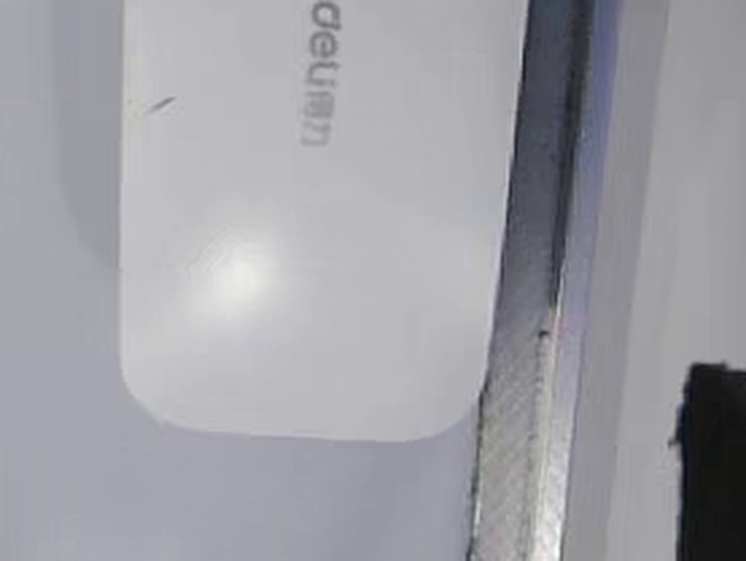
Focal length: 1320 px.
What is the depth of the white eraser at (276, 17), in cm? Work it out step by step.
Real size ~ 6.3 cm
Endpoints: (126, 8), (524, 33)
Apparent size = sqrt((524 - 126)**2 + (33 - 8)**2) = 399 px
Distance from the camera = focal length * real size / apparent size = 1320 * 6.3 / 399 = 20.8 cm
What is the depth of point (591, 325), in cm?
25.6
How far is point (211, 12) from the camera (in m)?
0.208
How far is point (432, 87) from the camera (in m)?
0.211
